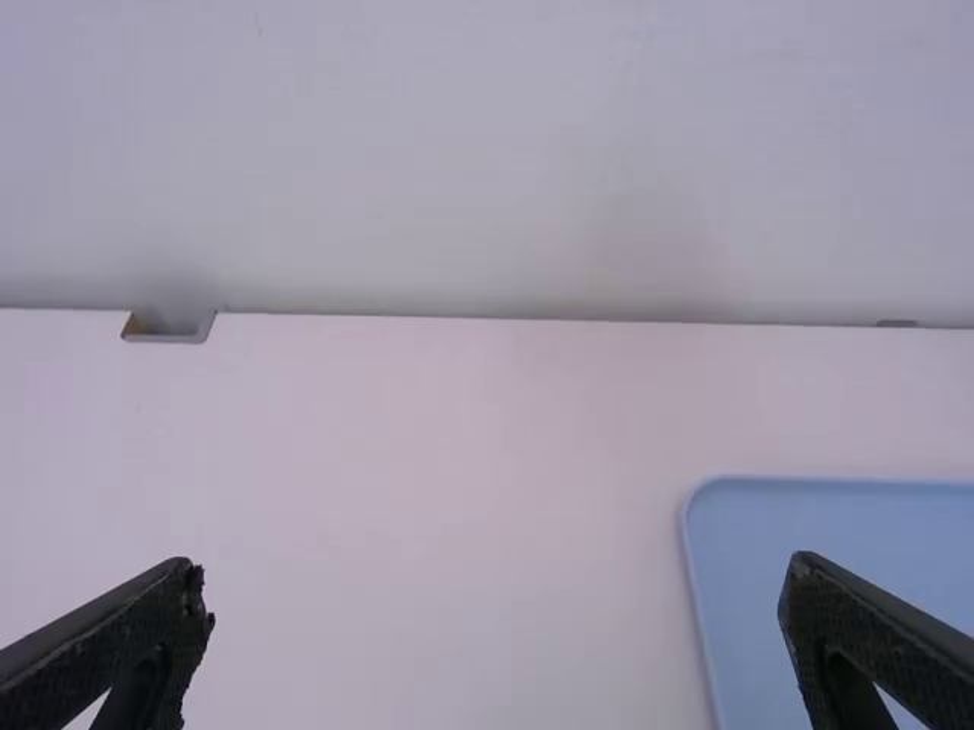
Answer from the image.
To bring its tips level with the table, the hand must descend 24.0 cm.
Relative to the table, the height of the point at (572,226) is 7.1 cm.
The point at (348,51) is 18.6 cm above the table.
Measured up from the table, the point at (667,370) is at 0.0 cm.
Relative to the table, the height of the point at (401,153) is 12.4 cm.
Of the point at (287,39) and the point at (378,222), the point at (378,222) is lower.
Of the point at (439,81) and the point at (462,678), the point at (439,81) is higher.
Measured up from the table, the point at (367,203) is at 8.5 cm.
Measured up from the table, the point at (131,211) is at 7.5 cm.
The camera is 33.6 cm above the table.
